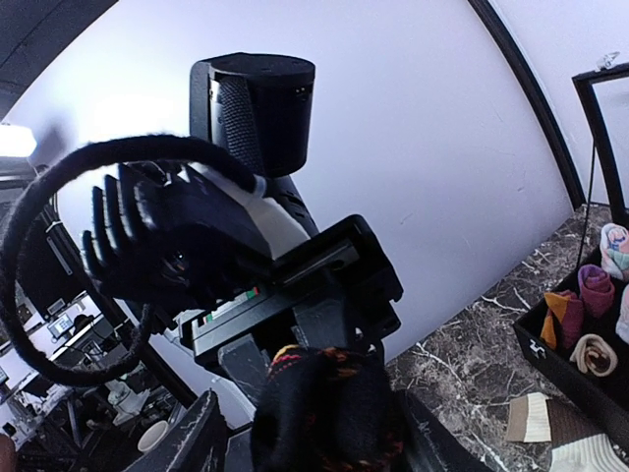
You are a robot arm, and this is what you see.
Q: How far from the tips of my gripper is the sock at (564, 317)?
A) 28 inches
B) 17 inches
A: B
